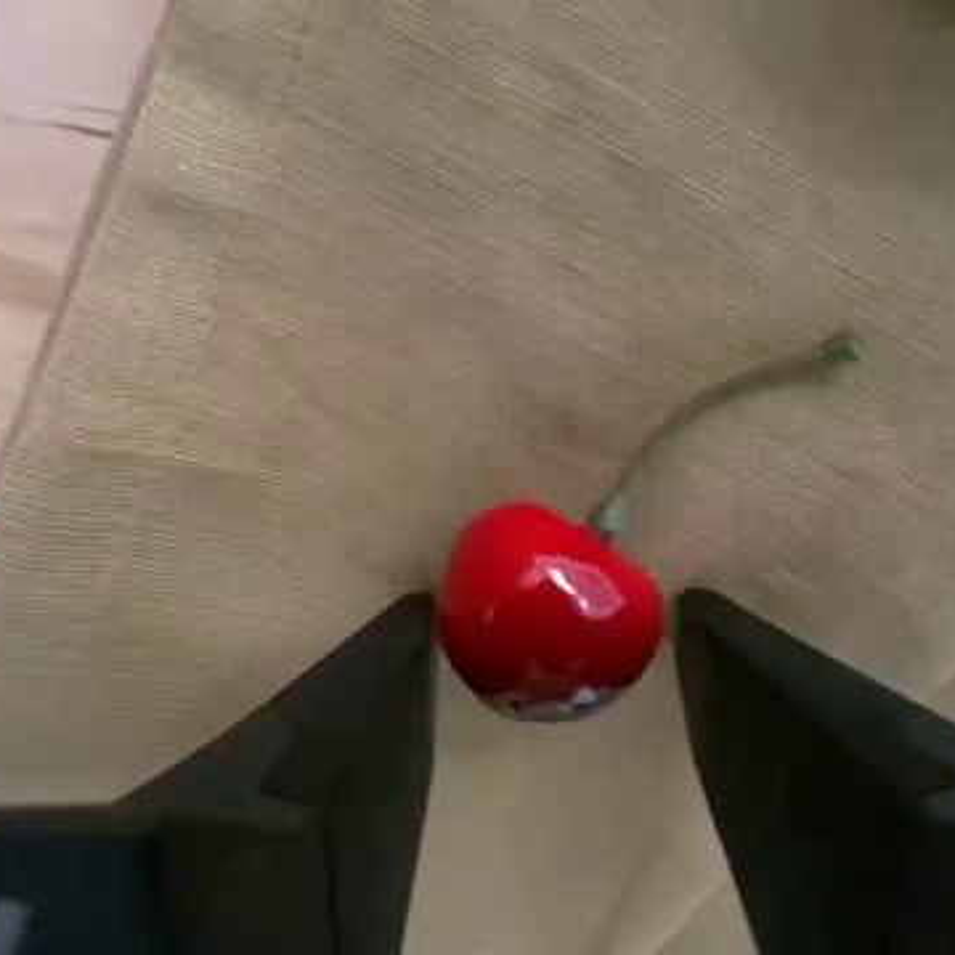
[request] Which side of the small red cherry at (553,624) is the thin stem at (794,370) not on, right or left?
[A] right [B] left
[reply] [B]
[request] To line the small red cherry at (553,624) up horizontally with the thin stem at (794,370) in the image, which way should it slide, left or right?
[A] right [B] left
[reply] [A]
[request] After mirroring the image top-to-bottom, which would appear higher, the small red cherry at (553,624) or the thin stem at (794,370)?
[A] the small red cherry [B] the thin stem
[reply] [A]
